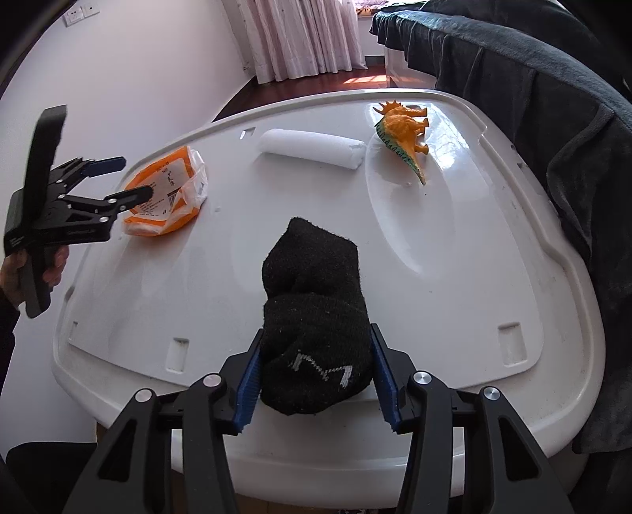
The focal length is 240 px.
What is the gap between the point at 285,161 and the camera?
23.0 cm

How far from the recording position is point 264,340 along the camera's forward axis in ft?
0.31

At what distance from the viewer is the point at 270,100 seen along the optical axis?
48.64 inches

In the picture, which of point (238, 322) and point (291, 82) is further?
point (291, 82)

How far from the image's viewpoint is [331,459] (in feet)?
0.33

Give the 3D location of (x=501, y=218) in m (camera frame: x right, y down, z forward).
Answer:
(0.146, -0.045, 0.150)

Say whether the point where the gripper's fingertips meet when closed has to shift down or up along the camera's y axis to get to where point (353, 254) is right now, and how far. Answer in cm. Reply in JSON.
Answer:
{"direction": "up", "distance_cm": 4.6}

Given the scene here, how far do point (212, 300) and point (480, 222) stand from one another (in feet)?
0.69

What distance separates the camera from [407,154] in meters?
0.18

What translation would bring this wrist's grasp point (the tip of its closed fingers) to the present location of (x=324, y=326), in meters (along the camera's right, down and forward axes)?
(0.001, -0.016, -0.037)

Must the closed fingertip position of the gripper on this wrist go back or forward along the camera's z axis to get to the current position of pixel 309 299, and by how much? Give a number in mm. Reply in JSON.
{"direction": "back", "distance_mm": 31}

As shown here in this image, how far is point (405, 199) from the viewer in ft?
0.58

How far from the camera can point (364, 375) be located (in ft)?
0.29

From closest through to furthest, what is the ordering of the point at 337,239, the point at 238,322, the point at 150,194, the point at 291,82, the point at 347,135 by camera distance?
the point at 337,239 → the point at 238,322 → the point at 150,194 → the point at 347,135 → the point at 291,82

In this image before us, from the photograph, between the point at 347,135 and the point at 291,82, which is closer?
the point at 347,135

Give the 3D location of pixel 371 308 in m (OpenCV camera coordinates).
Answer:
(0.031, 0.020, 0.141)

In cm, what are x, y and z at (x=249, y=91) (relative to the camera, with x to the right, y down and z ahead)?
(-50.2, -131.9, 133.4)

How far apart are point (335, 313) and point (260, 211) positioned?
0.455 feet

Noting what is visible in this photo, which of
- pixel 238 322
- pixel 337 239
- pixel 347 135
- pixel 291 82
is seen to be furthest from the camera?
pixel 291 82

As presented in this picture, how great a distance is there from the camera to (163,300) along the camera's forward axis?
17.6 centimetres

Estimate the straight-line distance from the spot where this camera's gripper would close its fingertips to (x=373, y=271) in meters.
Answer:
0.06

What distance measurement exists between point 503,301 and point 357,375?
0.363 feet

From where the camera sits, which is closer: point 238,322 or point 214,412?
point 214,412

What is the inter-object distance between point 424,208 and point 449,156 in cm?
8.3

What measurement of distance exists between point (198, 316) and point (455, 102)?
40.0cm

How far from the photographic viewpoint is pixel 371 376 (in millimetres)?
94

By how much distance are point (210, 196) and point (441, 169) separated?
23.0 centimetres
